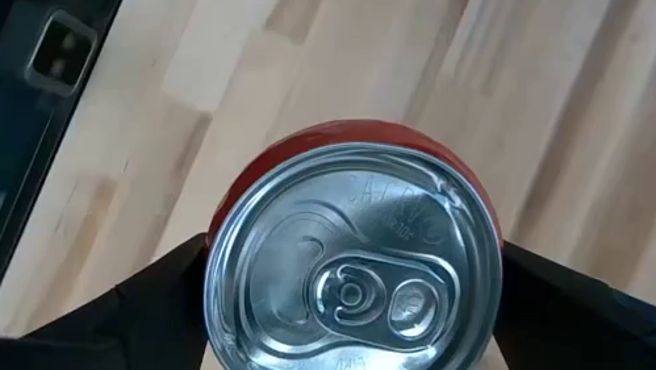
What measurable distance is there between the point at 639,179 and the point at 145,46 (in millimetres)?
357

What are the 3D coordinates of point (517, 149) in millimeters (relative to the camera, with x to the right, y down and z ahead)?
(130, -25, 296)

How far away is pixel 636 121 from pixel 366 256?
0.980ft

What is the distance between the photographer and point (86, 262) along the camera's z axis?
11.74 inches

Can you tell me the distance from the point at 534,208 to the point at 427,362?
24.2cm

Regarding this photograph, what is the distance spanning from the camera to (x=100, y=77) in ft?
0.98

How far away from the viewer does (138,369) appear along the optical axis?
0.210 feet

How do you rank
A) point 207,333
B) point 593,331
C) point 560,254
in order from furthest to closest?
point 560,254 > point 207,333 > point 593,331

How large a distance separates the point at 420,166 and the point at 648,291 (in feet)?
0.98

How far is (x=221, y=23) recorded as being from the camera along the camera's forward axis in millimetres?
299

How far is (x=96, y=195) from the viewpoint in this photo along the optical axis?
0.30 m

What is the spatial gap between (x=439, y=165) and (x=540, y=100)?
25.2 cm

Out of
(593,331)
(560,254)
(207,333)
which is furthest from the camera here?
(560,254)

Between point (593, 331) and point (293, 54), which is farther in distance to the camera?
point (293, 54)

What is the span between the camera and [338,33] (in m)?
0.30

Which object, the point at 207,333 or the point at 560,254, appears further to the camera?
the point at 560,254

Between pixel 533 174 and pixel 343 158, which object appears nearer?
pixel 343 158

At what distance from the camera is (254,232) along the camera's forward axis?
3.30 inches

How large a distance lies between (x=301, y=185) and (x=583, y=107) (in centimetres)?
28.4

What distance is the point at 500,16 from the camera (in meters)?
0.30

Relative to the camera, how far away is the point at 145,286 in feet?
0.24

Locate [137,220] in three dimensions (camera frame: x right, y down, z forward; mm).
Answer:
(-135, 25, 298)

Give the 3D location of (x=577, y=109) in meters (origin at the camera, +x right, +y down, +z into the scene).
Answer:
(0.172, -0.052, 0.296)
